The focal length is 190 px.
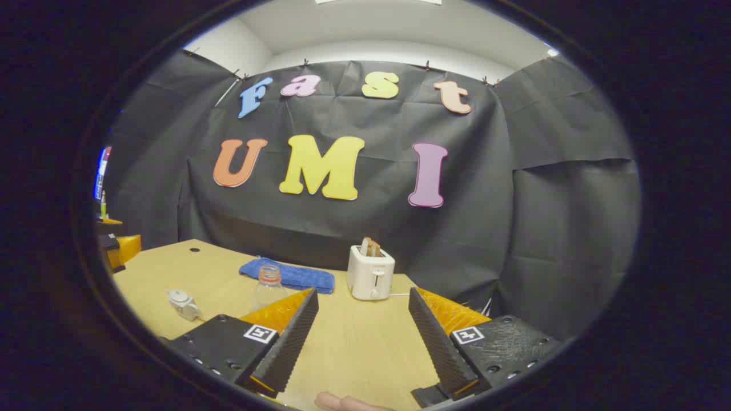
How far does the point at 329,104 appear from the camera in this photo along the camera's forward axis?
78.4 centimetres

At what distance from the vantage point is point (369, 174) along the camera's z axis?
0.742 m

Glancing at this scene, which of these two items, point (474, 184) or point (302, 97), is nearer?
point (474, 184)

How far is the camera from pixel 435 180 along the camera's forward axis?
27.58 inches

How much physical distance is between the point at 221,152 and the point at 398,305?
123.9 cm

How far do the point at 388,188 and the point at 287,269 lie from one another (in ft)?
1.792

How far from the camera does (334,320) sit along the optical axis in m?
0.388

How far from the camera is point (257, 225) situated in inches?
29.42

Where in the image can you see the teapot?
[184,303]

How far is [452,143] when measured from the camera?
0.693 m

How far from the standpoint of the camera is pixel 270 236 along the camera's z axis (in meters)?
0.752

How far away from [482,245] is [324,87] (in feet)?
3.983

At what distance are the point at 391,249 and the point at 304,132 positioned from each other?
2.408 ft

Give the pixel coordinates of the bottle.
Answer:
(266, 288)

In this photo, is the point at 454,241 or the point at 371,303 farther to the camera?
the point at 454,241

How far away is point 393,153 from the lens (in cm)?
73.7

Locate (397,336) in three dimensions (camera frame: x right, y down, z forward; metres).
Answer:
(0.072, 0.348, 0.336)

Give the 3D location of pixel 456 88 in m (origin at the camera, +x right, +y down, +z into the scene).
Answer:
(0.498, -0.778, 0.717)
